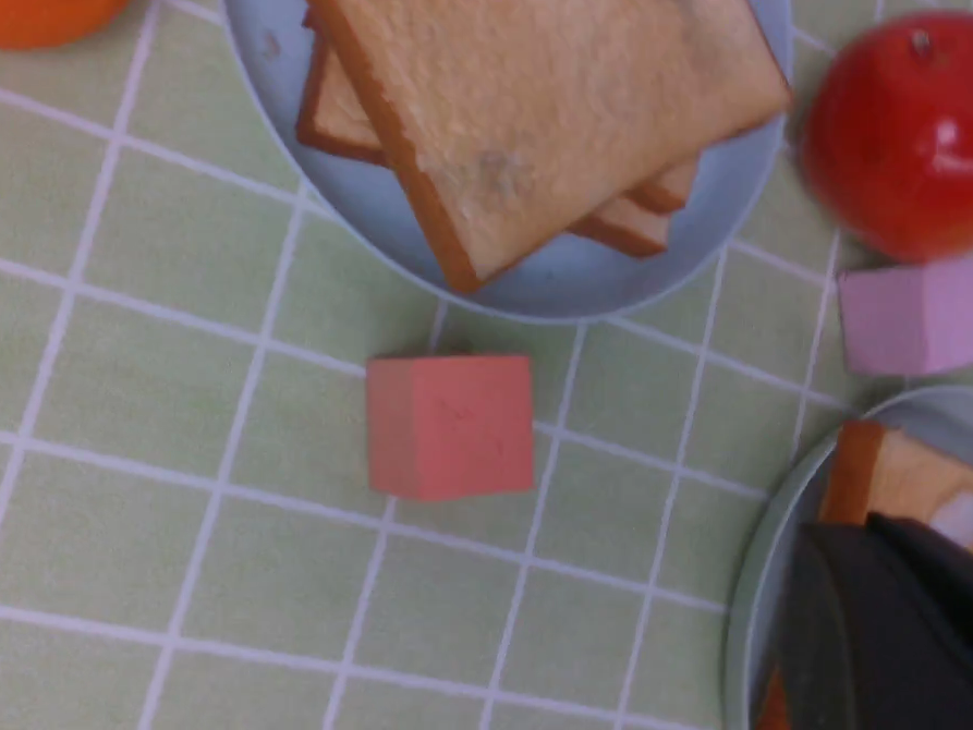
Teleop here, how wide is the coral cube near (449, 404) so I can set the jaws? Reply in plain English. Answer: To fit around the coral cube near (449, 404), the fingers should spread 4.4 centimeters.
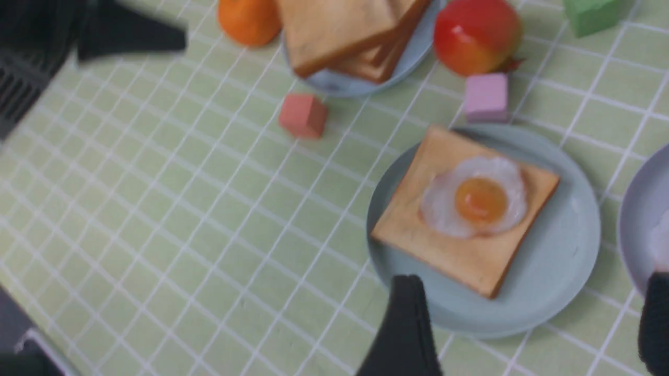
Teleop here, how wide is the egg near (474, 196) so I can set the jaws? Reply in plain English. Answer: To fit around the egg near (474, 196), the fingers should spread 8.4 centimeters.
